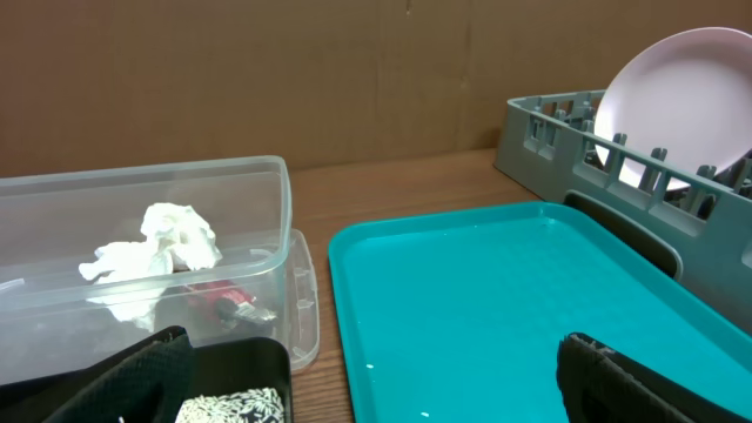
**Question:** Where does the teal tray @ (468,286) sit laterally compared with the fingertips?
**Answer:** Right by 86 mm

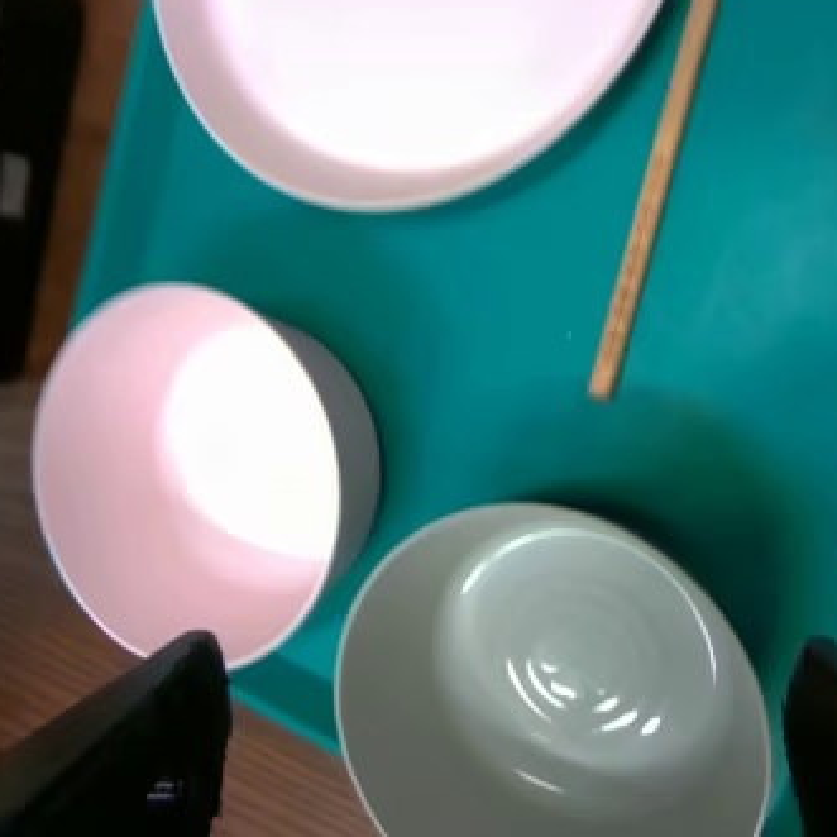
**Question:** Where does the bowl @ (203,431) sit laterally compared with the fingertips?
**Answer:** Left by 112 mm

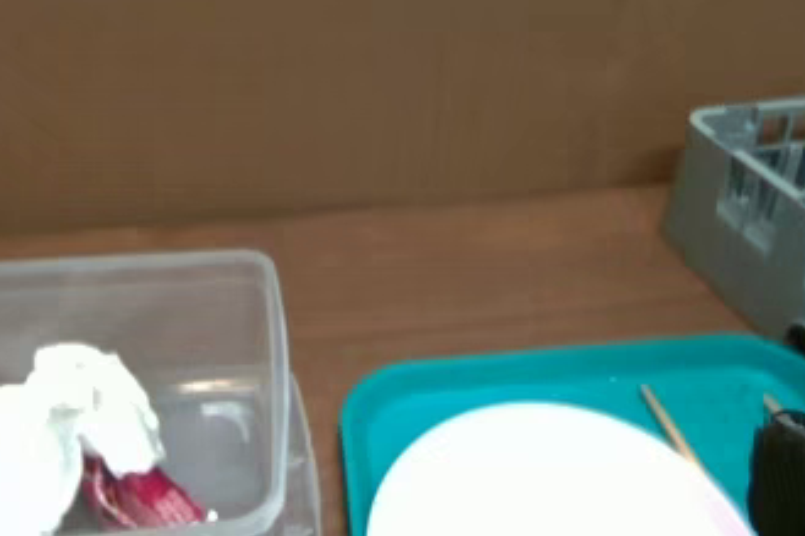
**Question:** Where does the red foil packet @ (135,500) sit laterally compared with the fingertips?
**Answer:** Left by 119 mm

